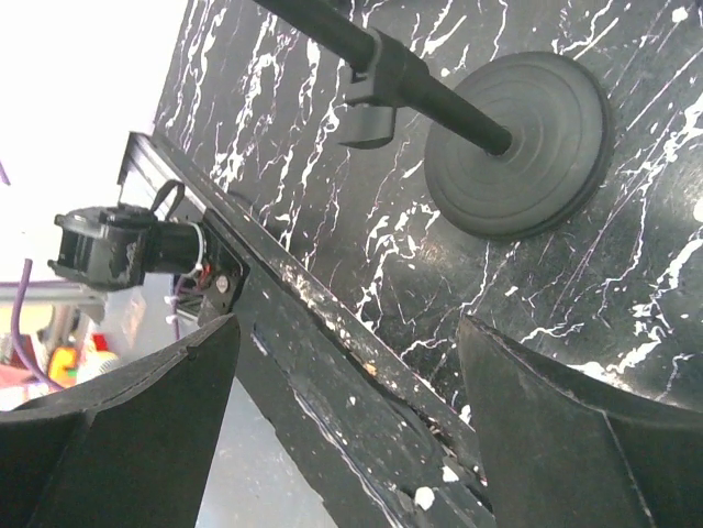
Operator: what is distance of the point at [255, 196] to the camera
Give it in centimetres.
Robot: 46.1 centimetres.
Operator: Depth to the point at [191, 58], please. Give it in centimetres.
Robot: 58.2 centimetres.
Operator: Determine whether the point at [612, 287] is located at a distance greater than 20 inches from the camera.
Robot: Nope.
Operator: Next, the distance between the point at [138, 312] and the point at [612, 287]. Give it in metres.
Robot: 0.632 metres.
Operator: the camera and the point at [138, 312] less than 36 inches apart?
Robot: Yep.
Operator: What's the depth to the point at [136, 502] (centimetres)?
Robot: 7.9 centimetres.
